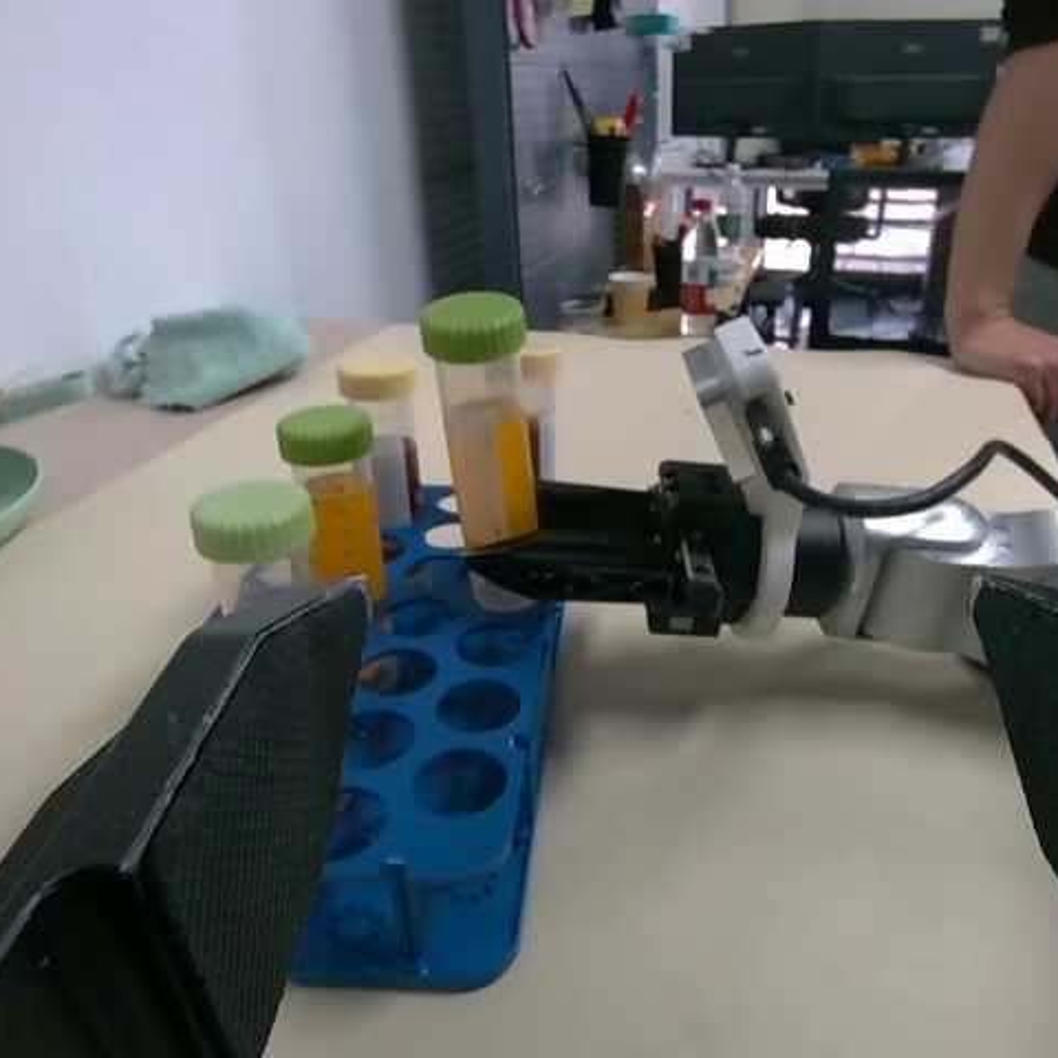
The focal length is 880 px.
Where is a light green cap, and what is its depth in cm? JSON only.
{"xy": [245, 523], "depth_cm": 24.5}
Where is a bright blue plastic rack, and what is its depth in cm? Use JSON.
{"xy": [437, 684], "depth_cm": 29.0}
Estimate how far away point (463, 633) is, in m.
0.319
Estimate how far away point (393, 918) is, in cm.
24.5
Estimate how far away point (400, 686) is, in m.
0.304
